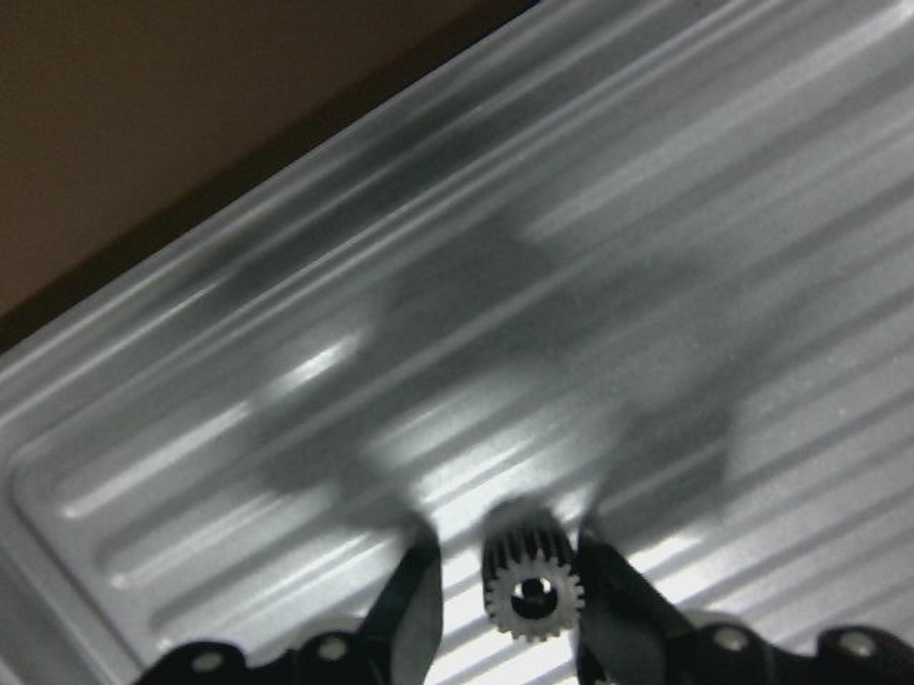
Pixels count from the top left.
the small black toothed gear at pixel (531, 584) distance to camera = 0.152 m
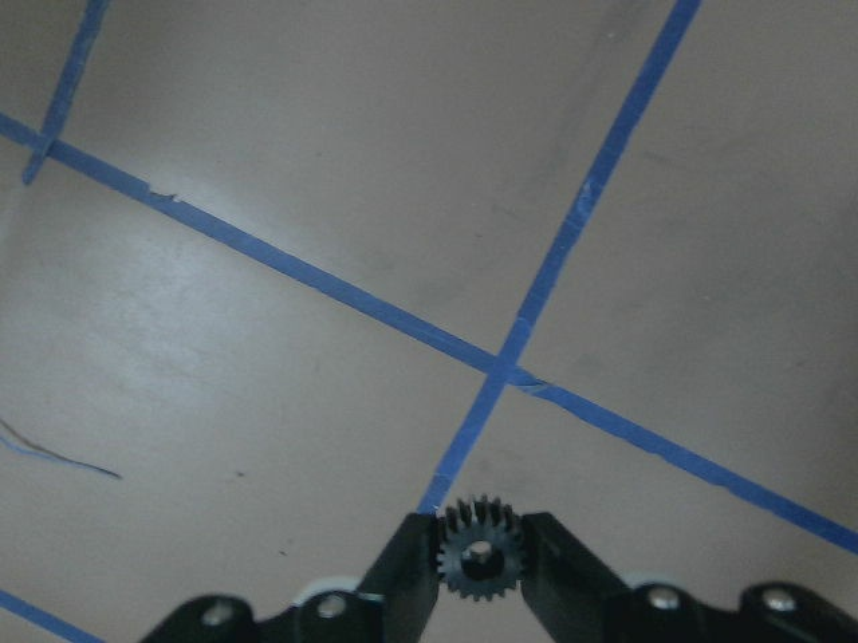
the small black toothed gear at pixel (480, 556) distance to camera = 0.142 m
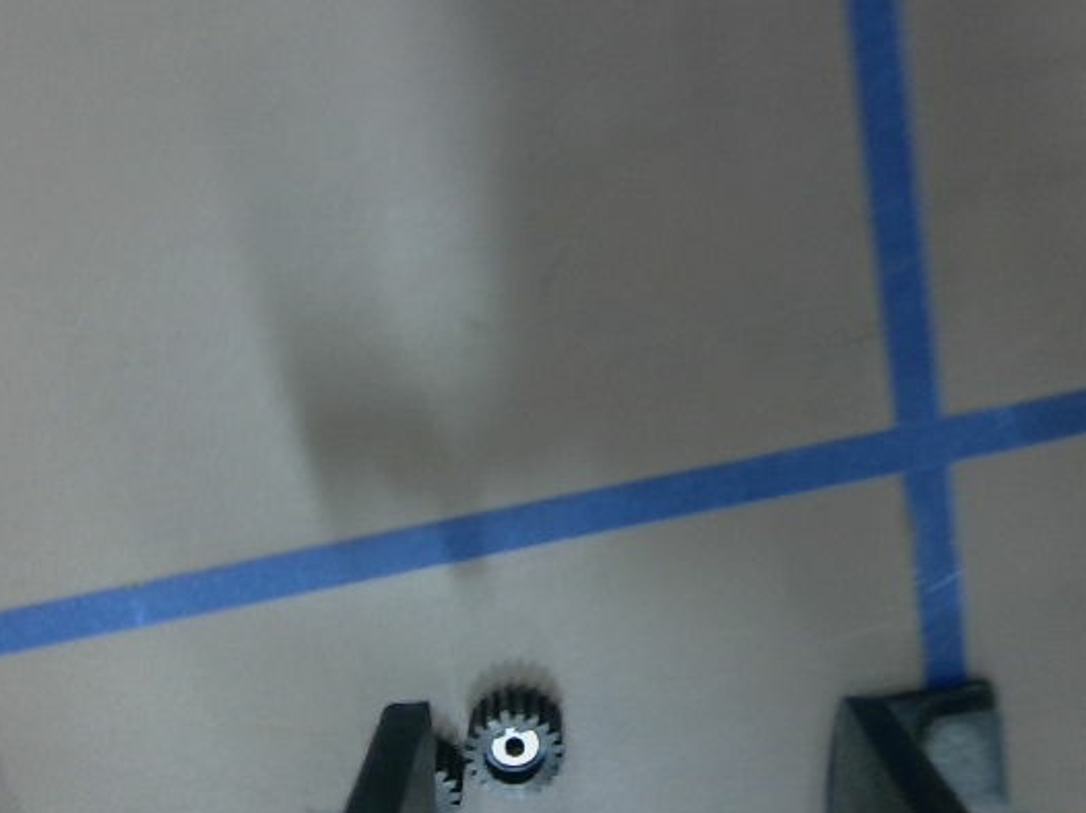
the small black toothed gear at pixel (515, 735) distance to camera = 0.211 m
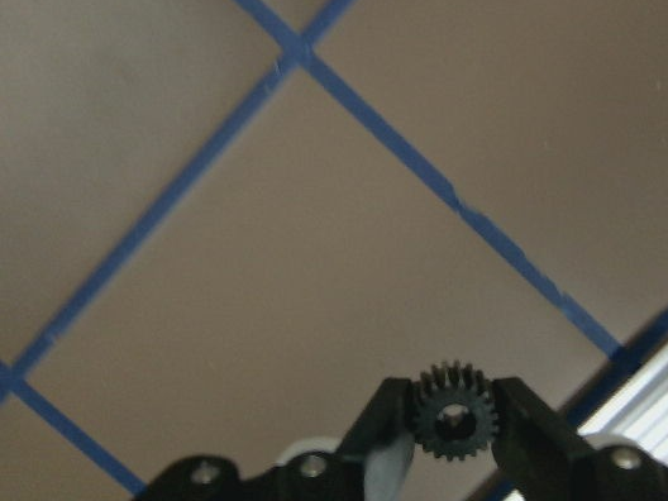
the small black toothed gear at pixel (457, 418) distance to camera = 0.143 m
